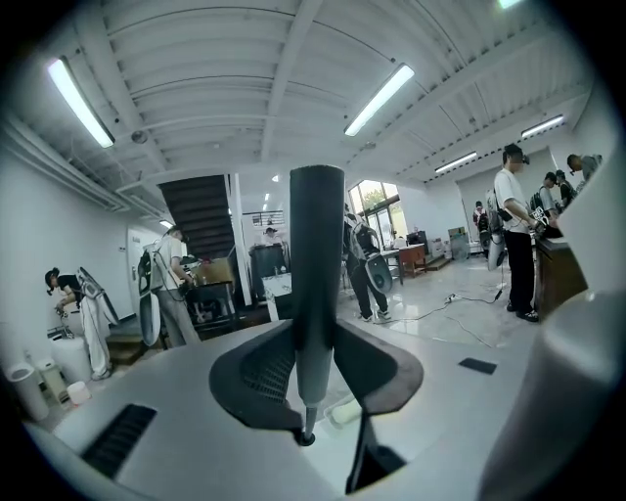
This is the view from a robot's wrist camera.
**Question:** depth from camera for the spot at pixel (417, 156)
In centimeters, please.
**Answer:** Close to 449.3 cm.

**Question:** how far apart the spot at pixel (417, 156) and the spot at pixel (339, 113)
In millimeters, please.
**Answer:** I get 3859 mm.

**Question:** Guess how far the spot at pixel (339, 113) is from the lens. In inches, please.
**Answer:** Approximately 104.8 in.

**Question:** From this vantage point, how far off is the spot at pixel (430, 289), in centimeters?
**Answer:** 347.9 cm, roughly.

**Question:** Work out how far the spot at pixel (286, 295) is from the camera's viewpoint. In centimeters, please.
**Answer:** Roughly 266.8 cm.

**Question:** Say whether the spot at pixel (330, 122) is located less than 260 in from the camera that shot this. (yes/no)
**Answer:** yes

